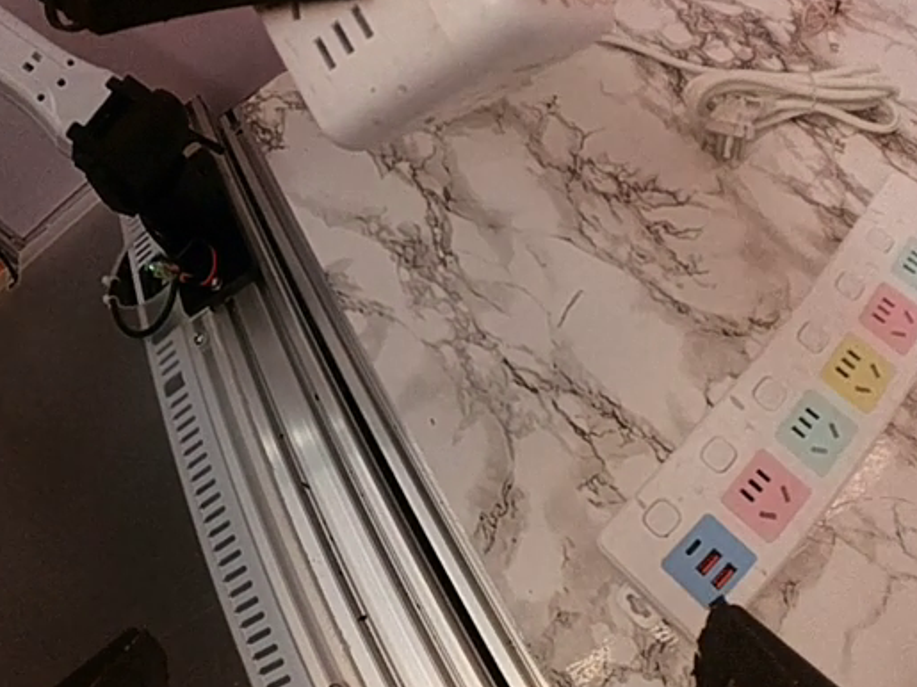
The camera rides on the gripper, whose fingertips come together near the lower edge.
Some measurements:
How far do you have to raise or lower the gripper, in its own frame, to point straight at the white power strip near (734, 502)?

8.6 centimetres down

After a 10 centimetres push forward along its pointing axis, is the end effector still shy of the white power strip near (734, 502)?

yes

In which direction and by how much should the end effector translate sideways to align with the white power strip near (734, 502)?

14.8 centimetres right

